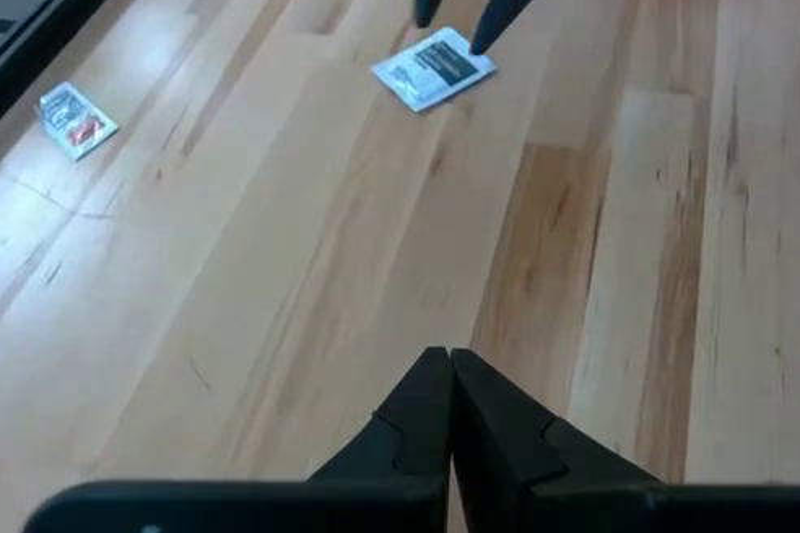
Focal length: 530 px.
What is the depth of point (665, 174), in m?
0.253
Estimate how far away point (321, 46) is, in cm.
32.9
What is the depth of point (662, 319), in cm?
21.9
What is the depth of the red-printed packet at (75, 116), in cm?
32.9
